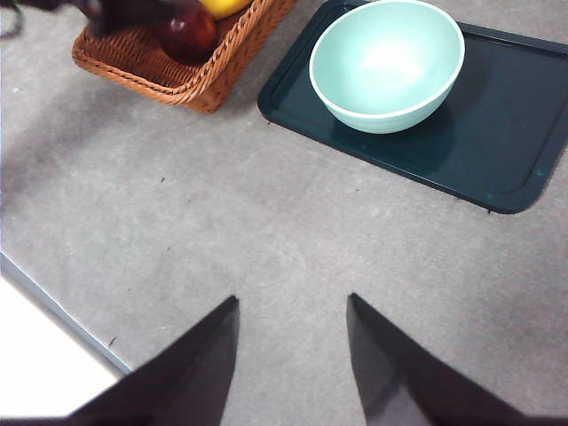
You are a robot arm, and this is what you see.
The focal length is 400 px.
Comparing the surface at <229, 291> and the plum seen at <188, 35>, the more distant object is the plum seen at <188, 35>.
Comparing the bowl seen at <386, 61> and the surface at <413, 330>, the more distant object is the bowl seen at <386, 61>.
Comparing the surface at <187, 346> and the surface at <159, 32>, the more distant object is the surface at <159, 32>.
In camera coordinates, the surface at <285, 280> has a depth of 12.9 inches.
